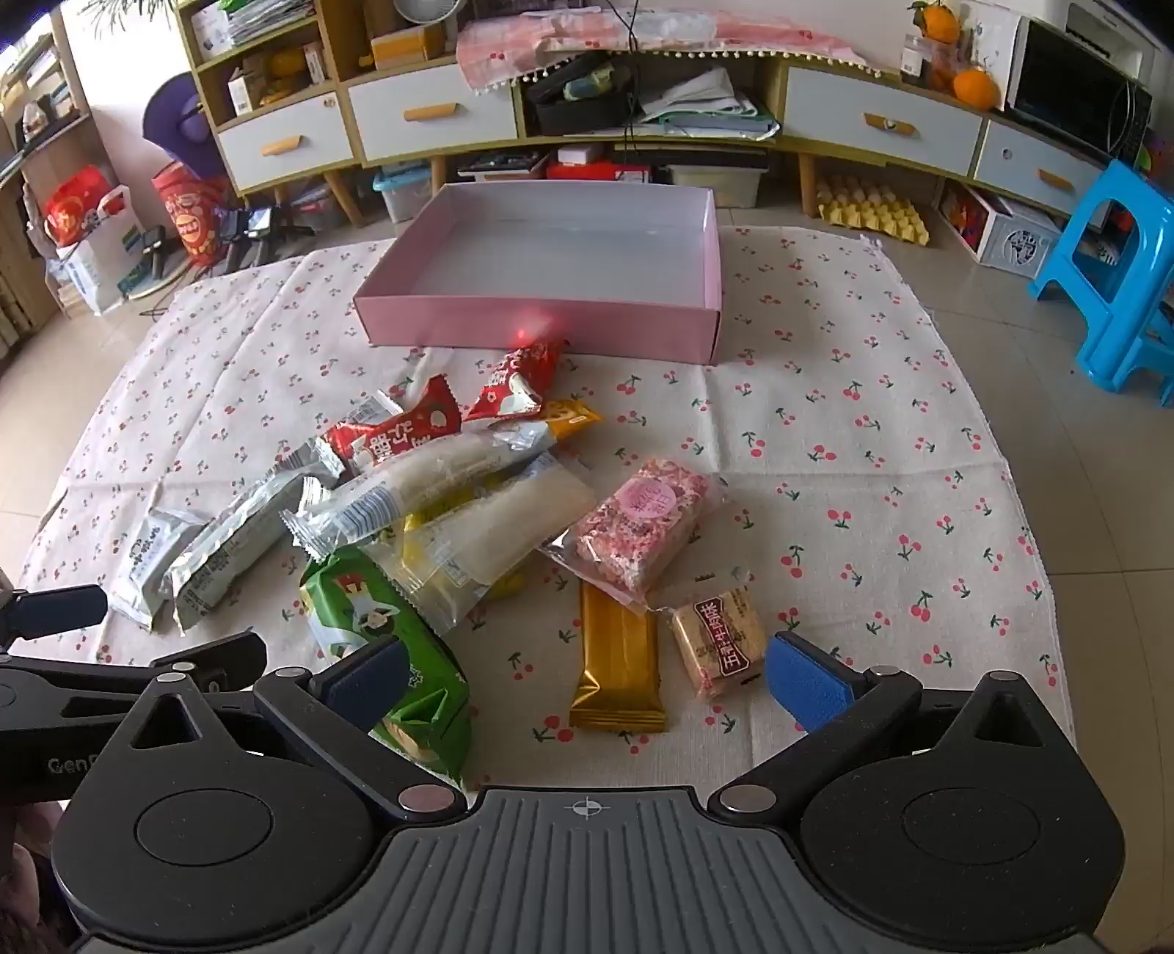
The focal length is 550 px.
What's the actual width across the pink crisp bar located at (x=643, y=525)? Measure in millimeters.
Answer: 40
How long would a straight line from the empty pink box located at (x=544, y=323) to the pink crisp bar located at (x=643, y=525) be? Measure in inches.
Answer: 6.6
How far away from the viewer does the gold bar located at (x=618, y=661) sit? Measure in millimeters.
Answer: 230
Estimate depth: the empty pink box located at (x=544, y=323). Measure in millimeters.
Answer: 339
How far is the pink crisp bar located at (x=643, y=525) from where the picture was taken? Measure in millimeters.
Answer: 244
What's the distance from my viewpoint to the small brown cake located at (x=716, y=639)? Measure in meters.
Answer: 0.223
